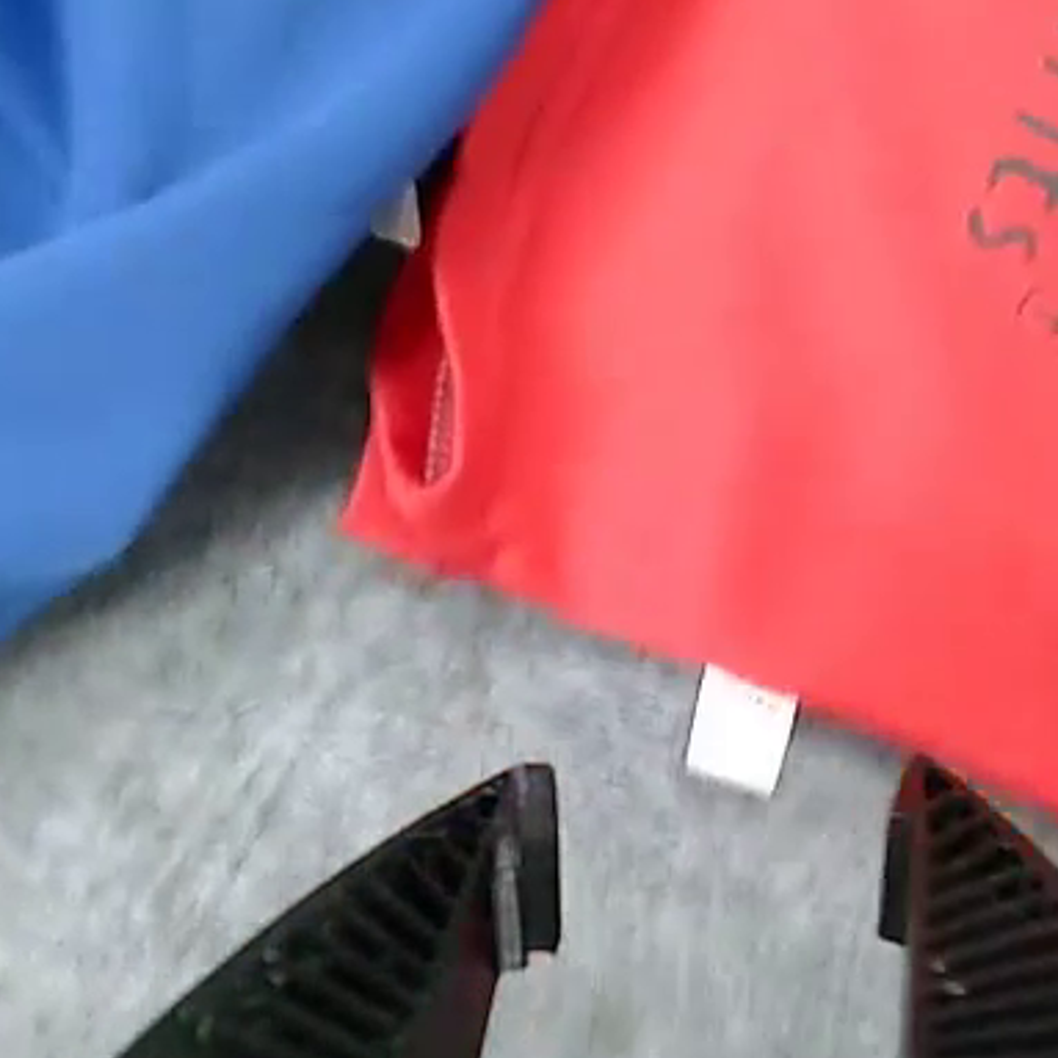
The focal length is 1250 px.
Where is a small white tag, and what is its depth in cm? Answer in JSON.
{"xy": [741, 725], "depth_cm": 20.9}
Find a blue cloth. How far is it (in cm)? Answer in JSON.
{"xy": [62, 178], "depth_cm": 14.8}
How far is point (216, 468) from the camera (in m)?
0.198
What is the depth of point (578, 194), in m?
0.180
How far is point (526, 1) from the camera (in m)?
0.154
